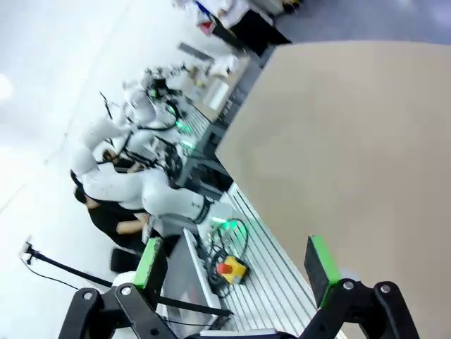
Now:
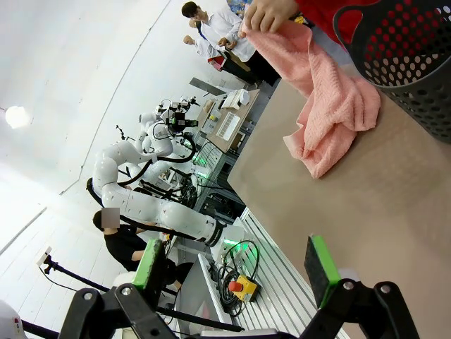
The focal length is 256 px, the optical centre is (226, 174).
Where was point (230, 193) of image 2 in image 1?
[216, 163]
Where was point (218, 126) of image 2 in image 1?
[205, 94]
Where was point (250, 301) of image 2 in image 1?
[239, 283]
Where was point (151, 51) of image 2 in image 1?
[137, 15]
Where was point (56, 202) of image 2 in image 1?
[39, 172]
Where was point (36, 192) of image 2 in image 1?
[19, 163]
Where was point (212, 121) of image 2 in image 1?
[199, 88]
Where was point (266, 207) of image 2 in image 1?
[258, 188]
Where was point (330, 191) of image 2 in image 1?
[330, 180]
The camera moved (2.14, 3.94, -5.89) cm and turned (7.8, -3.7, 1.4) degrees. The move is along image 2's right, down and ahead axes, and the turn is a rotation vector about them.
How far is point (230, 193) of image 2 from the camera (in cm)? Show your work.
Same point in image 1: (216, 163)
Lens distortion: small
Without the rotation = (216, 163) rotated by (-7.8, 3.7, -1.4) degrees = (233, 198)
Disparity in y = 198 - 193 = 5 px, too small to triangulate
Depth by eye ≈ 214.0 cm
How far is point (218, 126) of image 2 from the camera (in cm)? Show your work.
Same point in image 1: (205, 94)
Lens distortion: small
Without the rotation = (205, 94) rotated by (-7.8, 3.7, -1.4) degrees = (221, 131)
Disparity in y = 131 - 126 = 5 px, too small to triangulate
Depth by eye ≈ 245.3 cm
